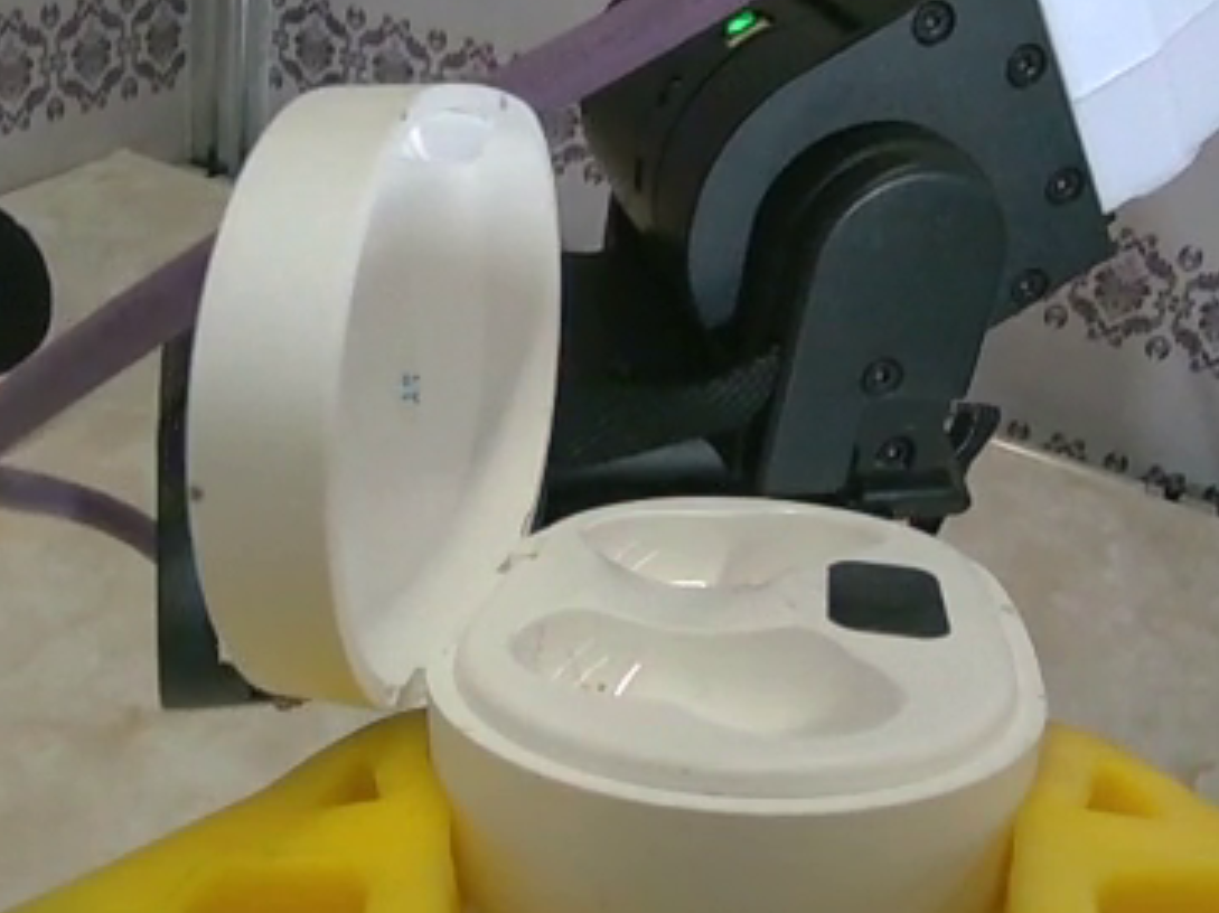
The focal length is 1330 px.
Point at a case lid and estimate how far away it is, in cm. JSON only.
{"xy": [381, 313], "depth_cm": 7.5}
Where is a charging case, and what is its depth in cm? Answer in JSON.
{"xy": [737, 726], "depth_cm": 7.6}
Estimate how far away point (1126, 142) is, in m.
0.208
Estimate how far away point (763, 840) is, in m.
0.067
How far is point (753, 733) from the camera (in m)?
0.072
